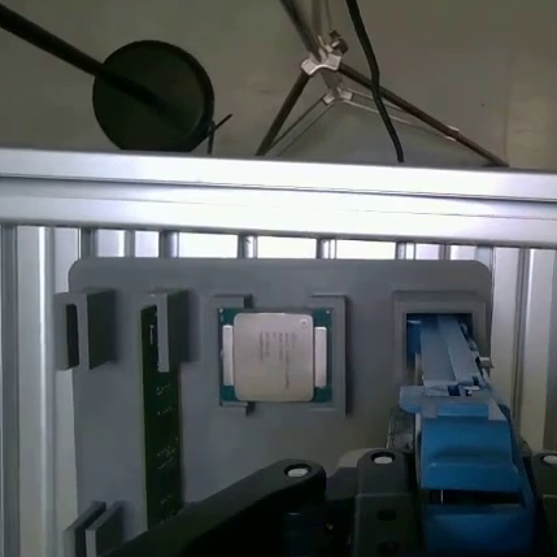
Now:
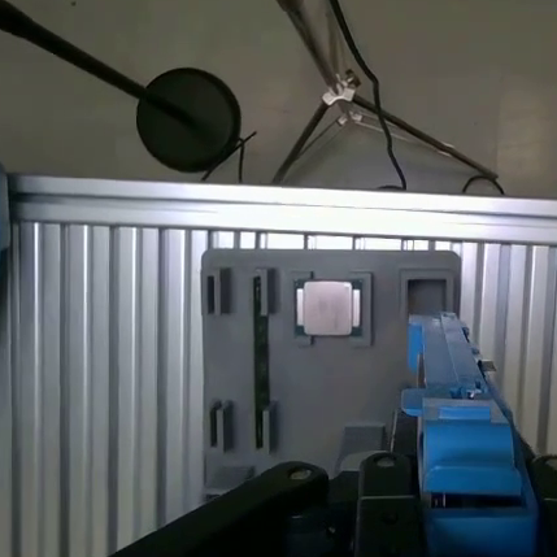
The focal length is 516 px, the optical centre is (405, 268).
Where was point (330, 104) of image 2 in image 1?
[311, 74]
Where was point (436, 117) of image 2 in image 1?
[439, 98]
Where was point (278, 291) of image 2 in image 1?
[195, 327]
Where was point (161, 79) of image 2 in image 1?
[120, 53]
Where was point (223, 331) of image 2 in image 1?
[105, 393]
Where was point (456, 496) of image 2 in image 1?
on the gripper
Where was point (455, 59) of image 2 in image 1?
[460, 31]
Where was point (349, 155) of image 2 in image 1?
[339, 142]
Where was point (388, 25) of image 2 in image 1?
out of view
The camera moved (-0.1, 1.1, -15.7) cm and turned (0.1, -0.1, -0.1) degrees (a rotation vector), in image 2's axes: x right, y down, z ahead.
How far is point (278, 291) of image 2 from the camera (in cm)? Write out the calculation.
Same point in image 1: (195, 327)
Lens distortion: small
Corrected for the turn = (195, 327) rotated by (-0.1, 0.1, 0.1) degrees = (196, 328)
Disparity in x = 196 - 278 = -82 px
Pixels from centre = 196 - 405 = -209 px
Depth = (focal length * move right - pixels from centre * move ahead) / disparity = (516 * (-0.1) - (-209) * (-15.7)) / (-82) = (-51.6 - 3281.3) / (-82) = -3332.9 / (-82) = 40.6 cm
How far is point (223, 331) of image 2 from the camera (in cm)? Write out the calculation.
Same point in image 1: (105, 393)
Lens distortion: small
Corrected for the turn = (105, 393) rotated by (-0.1, 0.1, 0.1) degrees = (106, 393)
Disparity in x = 106 - 223 = -117 px
Pixels from centre = 106 - 405 = -299 px
Depth = (focal length * move right - pixels from centre * move ahead) / disparity = (516 * (-0.1) - (-299) * (-15.7)) / (-117) = (-51.6 - 4694.3) / (-117) = -4745.9 / (-117) = 40.6 cm
